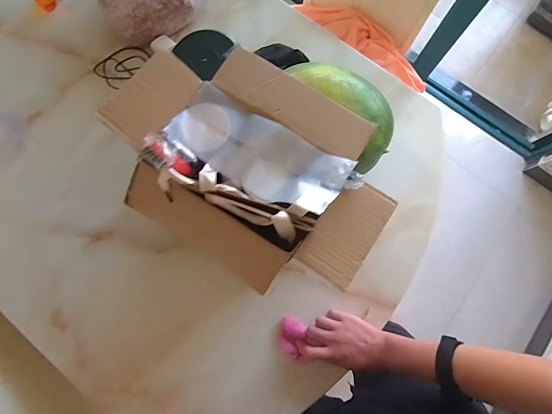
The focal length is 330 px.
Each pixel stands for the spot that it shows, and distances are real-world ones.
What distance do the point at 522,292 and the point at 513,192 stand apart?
1.448ft

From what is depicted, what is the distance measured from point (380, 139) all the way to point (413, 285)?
3.400 ft

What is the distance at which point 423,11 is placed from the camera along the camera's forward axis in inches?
34.66

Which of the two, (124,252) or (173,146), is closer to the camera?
(173,146)

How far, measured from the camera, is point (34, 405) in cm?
63.2

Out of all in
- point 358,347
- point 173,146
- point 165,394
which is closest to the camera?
point 173,146

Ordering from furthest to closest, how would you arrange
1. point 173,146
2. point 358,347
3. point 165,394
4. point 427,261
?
1. point 427,261
2. point 165,394
3. point 358,347
4. point 173,146

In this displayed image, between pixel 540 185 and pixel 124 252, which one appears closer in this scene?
pixel 124 252

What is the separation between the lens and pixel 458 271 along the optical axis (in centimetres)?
142.2

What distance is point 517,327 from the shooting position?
1.363m

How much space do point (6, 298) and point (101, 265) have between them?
152 mm

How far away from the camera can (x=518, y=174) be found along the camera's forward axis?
1.517m

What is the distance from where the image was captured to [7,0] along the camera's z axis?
73.2 centimetres

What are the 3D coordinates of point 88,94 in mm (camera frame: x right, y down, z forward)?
(-401, -242, 697)

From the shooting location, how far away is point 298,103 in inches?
18.95

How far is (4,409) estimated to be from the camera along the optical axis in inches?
23.12

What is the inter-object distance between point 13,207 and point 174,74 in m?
0.401

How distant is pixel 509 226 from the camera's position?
1.480 meters

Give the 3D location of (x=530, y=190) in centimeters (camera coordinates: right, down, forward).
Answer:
(117.5, -7.9, 149.8)

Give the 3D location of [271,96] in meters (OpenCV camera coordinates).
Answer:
(-0.007, -0.167, 0.485)

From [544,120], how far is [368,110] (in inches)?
65.42

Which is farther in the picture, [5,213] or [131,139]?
[5,213]

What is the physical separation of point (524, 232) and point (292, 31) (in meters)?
1.417
